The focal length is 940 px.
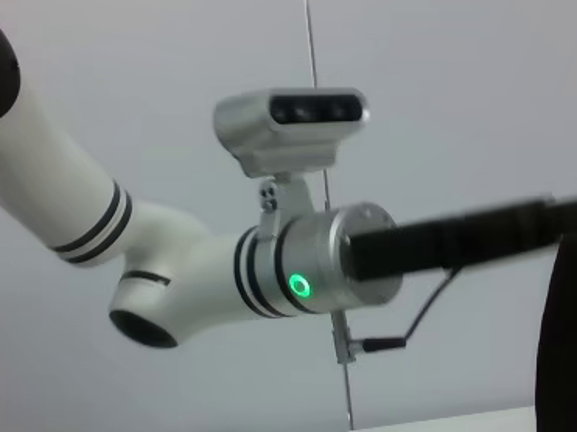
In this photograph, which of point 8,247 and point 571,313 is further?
point 8,247

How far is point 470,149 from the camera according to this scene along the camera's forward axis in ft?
2.889

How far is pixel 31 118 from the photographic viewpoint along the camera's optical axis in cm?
53.3

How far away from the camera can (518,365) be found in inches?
34.98

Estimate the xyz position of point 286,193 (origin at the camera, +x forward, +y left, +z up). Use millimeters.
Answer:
(579, 1, 14)

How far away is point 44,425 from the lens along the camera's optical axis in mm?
832

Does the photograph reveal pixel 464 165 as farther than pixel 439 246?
Yes

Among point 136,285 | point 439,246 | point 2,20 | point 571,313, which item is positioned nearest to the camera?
point 571,313

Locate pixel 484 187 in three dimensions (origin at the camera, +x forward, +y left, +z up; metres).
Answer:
(0.884, -0.184, 0.027)

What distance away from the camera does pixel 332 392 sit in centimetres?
86.8

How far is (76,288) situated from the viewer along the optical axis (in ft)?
2.736

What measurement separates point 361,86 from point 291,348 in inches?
9.81

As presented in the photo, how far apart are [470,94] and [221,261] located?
0.379m

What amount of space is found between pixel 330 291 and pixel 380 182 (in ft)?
1.118

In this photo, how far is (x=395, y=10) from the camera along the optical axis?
0.866m

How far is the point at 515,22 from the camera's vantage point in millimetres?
881

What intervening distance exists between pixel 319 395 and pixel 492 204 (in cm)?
24.2

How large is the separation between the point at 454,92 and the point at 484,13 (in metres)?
0.076

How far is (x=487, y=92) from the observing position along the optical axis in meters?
0.881

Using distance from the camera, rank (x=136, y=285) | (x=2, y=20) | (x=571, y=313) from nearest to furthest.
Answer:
(x=571, y=313) → (x=136, y=285) → (x=2, y=20)

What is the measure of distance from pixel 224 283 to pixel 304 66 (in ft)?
1.061

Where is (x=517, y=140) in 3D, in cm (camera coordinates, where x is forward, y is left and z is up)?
(88.6, -21.4, 7.0)

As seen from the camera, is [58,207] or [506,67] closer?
[58,207]
